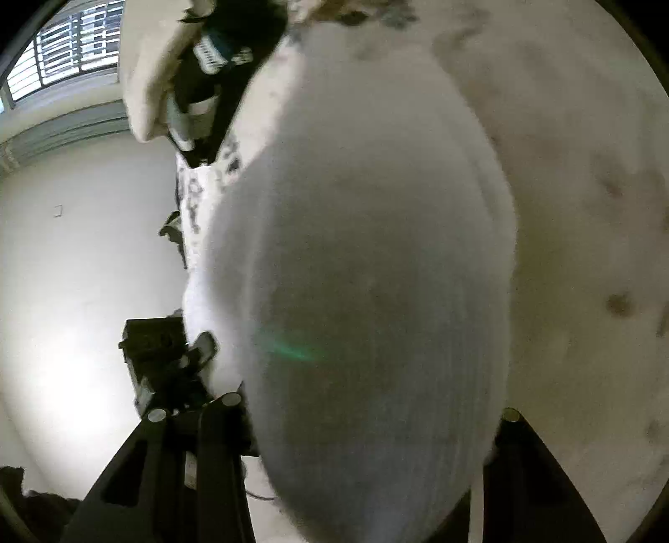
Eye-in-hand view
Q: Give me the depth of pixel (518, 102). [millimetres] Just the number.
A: 69
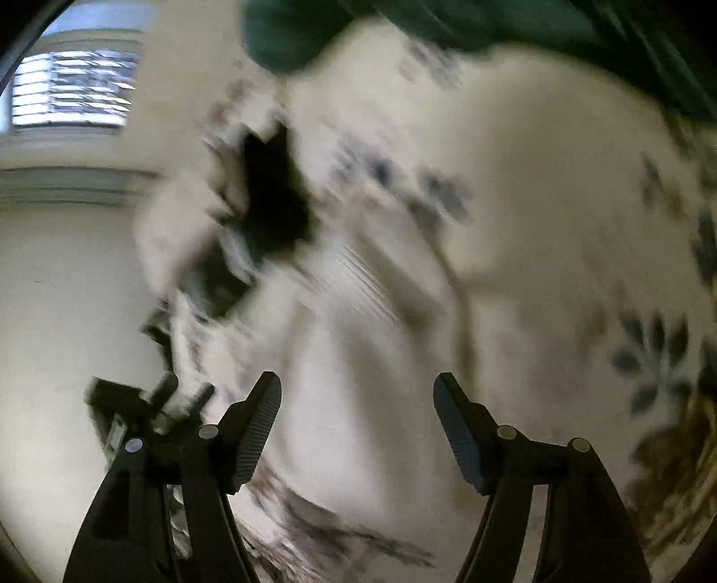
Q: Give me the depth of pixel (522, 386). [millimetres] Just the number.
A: 149
